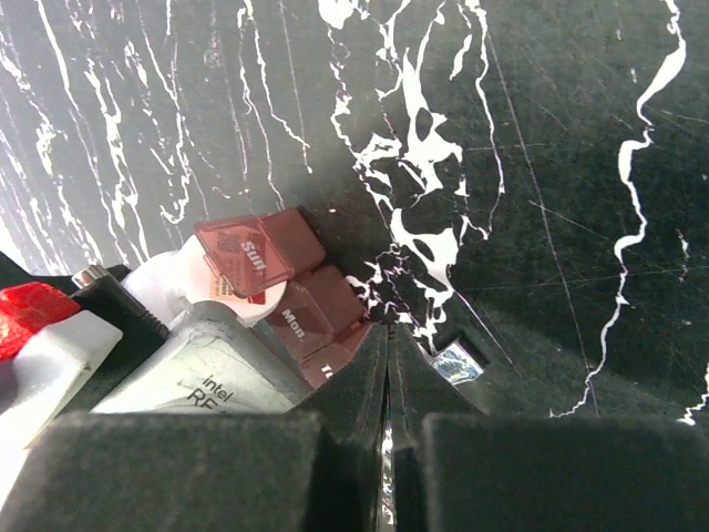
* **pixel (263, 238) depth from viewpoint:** 18.4 cm
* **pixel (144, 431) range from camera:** 3.4 cm
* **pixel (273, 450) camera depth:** 3.2 cm
